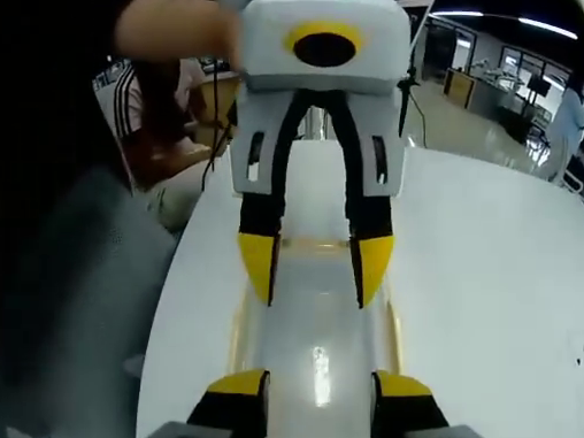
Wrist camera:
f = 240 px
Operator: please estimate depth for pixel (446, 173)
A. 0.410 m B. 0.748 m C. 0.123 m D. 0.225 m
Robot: A.
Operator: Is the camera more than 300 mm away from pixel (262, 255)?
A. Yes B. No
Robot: B.
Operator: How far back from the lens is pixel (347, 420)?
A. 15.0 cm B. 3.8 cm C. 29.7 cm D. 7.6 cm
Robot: A.
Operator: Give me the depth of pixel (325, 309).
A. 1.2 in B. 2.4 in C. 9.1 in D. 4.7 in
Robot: C.
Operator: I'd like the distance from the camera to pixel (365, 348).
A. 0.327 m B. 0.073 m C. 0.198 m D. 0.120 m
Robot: C.
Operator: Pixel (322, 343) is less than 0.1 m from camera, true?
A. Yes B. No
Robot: B.
